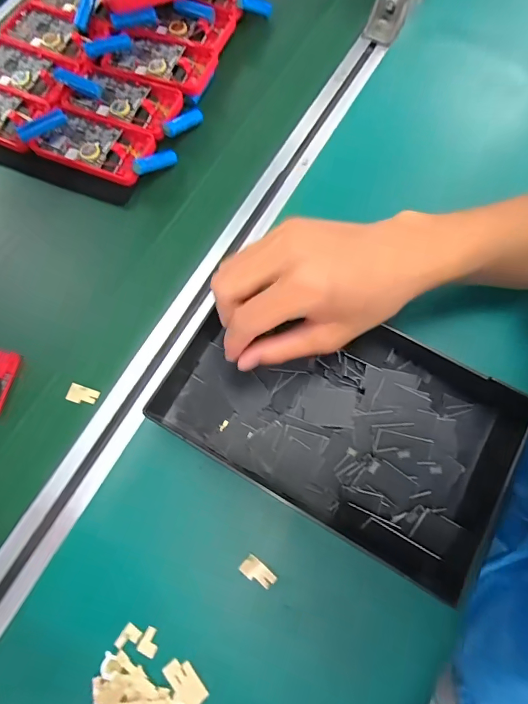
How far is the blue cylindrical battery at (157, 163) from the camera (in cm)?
42.0
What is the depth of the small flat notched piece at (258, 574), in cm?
31.9
